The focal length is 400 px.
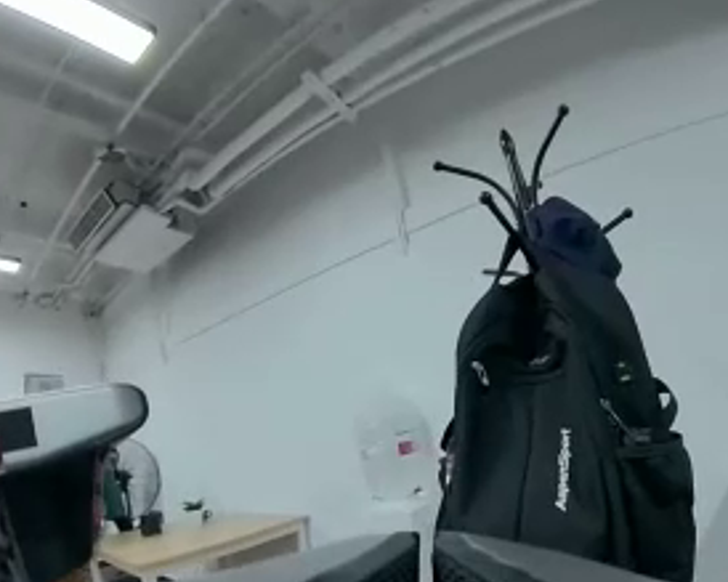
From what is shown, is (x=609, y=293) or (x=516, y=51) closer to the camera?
(x=609, y=293)

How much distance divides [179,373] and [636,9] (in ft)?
12.897

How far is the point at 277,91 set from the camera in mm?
2638

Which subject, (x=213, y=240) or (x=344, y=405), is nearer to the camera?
(x=344, y=405)

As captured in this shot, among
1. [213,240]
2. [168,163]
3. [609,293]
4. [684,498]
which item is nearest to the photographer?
[684,498]

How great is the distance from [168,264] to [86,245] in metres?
0.780

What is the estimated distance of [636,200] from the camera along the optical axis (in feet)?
4.634

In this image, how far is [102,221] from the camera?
2820mm

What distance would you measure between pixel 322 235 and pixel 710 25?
2.344 m

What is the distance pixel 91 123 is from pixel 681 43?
3527 millimetres

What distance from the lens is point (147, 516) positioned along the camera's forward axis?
2.031 m

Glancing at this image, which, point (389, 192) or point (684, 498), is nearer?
point (684, 498)

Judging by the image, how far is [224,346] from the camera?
2.884 meters

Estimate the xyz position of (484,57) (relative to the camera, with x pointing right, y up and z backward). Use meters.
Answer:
(0.625, 1.321, -2.050)

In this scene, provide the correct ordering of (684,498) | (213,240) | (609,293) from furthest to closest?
(213,240) → (609,293) → (684,498)

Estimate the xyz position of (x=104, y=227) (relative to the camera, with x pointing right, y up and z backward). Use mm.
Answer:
(-1981, 520, -2920)

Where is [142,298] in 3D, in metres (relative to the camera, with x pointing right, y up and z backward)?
(-2.265, -0.038, -3.969)

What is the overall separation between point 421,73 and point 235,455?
255.9 centimetres

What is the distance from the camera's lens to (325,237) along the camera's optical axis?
2444 millimetres

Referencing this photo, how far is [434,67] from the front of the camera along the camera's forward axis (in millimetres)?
1761

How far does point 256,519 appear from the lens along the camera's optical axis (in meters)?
2.130

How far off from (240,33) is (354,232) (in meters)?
1.516

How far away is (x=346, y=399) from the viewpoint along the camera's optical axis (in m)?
2.086
